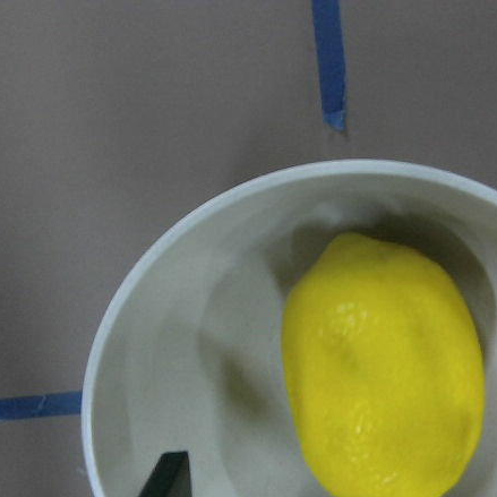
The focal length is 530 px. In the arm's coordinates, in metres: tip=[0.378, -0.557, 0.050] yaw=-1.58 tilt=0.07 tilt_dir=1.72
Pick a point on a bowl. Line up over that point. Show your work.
Bowl: at (185, 368)
Where the gripper would land: (345, 461)
Error right in the image: about -0.056 m
Error up in the image: about 0.021 m
Image right, in the arm's axes = (cos(yaw), sin(yaw)) = (cos(-1.58), sin(-1.58)) = (-0.009, -1.000)
Image up, in the arm's axes = (-sin(yaw), cos(yaw)) = (1.000, -0.009)
Move = error right * image right + error up * image up = -0.056 * (-0.009, -1.000) + 0.021 * (1.000, -0.009) = (0.022, 0.056) m
New position = tip + move = (0.378, -0.557) + (0.022, 0.056) = (0.400, -0.501) m
Distance to move = sqrt(0.022^2 + 0.056^2) = 0.060 m
Lined up before moving (within 0.02 m)? 0.060 >= 0.02, so no
